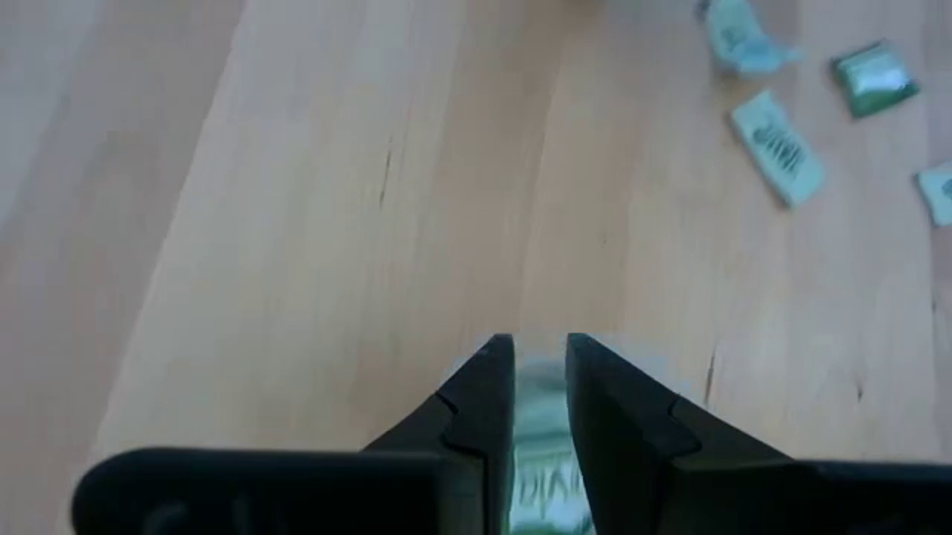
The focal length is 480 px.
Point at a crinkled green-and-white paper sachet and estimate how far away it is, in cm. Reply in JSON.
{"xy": [789, 162], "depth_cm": 25.5}
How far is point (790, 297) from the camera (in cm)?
24.0
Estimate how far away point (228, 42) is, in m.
0.195
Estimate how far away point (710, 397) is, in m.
0.218
